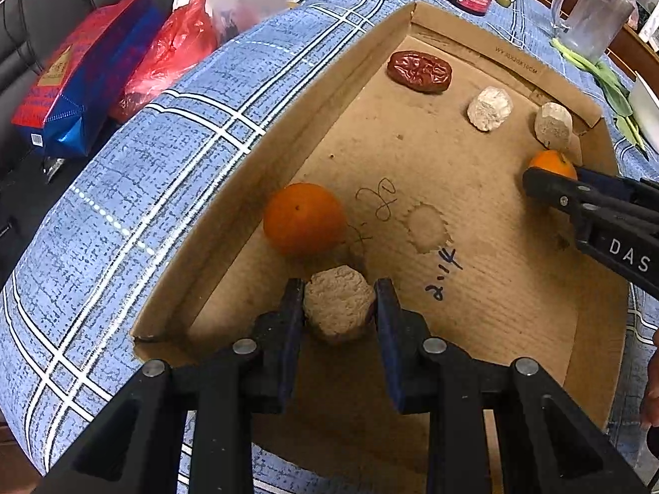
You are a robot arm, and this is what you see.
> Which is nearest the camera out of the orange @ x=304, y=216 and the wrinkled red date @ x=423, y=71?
The orange.
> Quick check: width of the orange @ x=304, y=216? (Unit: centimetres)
3.4 cm.
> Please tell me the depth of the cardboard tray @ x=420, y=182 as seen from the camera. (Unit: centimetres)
16.3 cm.
